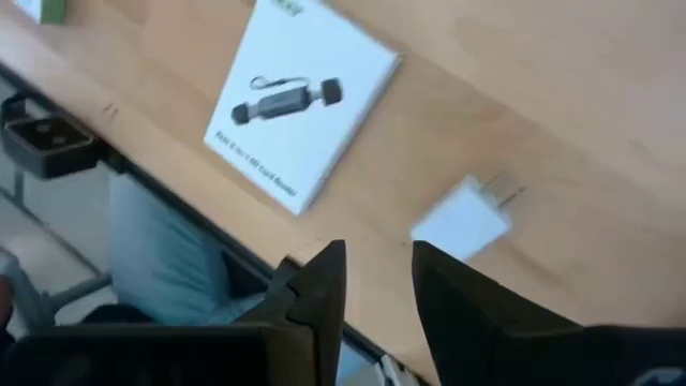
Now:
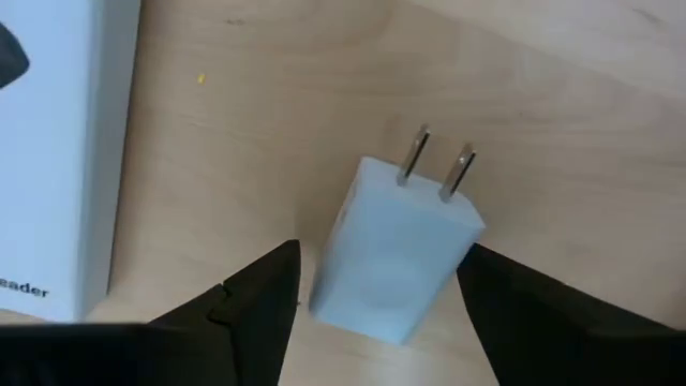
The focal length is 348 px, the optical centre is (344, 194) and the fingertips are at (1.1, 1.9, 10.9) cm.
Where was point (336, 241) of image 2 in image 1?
[434, 210]
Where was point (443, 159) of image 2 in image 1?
[507, 188]
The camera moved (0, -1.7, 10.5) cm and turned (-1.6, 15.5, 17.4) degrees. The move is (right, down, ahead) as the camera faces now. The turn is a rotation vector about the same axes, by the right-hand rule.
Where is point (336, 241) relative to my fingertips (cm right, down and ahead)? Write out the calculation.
Match in image 1: (434, 210)
Lens distortion: small
Without the rotation = (434, 210) rotated by (1.6, -15.5, -17.4) degrees = (338, 187)
Parallax in y = 187 - 241 = -54 px
Pixels from centre = 187 - 194 = -7 px
Depth = (focal length · move down - pixels from centre · move ahead) / parallax = (348 · (-1.7) - (-7) · 10.5) / (-54) = (-591.6 - (-73.5)) / (-54) = -518.1 / (-54) = 9.6 cm
Right of the camera = (x - centre x) · depth / focal length = (336 - 344) · 9.6 / 348 = -0.2 cm
Down from the camera = (y - centre y) · depth / focal length = (241 - 194) · 9.6 / 348 = 1.3 cm
From the fingertips = (right, down, depth) - fingertips = (-0.2, 1.3, 9.6) - (1.1, 1.9, 10.9) = (-1.3, -0.6, -1.3) cm
Between the fingers? yes
